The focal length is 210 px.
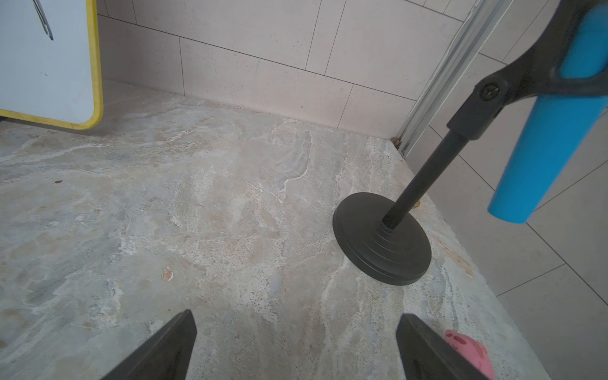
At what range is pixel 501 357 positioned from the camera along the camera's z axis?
0.196 metres

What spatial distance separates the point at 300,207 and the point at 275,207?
0.032m

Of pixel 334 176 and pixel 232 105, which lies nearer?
pixel 334 176

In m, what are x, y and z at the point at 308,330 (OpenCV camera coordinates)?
(0.011, 0.098, 0.173)

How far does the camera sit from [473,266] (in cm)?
27.2

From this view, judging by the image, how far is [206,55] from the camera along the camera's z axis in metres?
0.356

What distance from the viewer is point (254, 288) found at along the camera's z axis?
0.608ft

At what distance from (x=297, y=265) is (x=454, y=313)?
0.168m

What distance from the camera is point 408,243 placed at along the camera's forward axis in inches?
9.59

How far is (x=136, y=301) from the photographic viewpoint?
0.158 metres

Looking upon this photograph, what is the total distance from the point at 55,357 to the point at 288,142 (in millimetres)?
323

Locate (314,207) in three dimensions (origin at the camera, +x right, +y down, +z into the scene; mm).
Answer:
(25, 8, 269)

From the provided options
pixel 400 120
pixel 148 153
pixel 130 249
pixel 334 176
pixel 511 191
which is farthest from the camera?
pixel 400 120

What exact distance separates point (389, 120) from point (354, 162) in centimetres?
16.8

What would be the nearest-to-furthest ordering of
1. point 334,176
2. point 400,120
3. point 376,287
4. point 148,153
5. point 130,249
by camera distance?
point 130,249 < point 376,287 < point 148,153 < point 334,176 < point 400,120

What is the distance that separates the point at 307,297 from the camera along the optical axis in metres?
0.190

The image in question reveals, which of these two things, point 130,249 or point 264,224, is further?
point 264,224

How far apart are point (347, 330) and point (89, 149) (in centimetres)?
32.9

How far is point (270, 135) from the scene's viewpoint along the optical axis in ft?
1.182

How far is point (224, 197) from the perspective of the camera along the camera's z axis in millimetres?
245

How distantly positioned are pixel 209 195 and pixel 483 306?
12.74 inches

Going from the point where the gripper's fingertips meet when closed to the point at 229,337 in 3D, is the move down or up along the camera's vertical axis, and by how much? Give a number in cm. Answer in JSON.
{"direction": "down", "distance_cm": 4.3}

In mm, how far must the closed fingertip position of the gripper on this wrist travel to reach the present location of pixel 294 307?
94

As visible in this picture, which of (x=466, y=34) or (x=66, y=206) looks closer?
(x=66, y=206)

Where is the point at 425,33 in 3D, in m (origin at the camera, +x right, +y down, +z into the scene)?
(0.223, -0.268, 0.364)

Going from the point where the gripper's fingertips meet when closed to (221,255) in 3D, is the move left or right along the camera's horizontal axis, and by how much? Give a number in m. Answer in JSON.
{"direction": "left", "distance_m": 0.069}

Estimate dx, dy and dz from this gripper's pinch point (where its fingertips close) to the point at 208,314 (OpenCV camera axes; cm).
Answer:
(-6.7, 3.0, 6.9)
